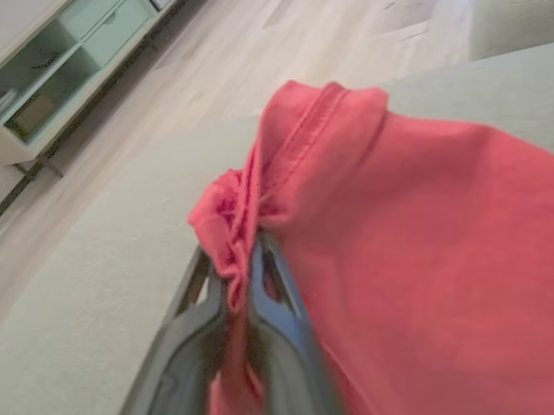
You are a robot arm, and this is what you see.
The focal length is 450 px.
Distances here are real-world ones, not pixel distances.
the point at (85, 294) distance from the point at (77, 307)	1.4 cm
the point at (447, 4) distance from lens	113.3 cm
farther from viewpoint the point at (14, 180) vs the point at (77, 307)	the point at (14, 180)
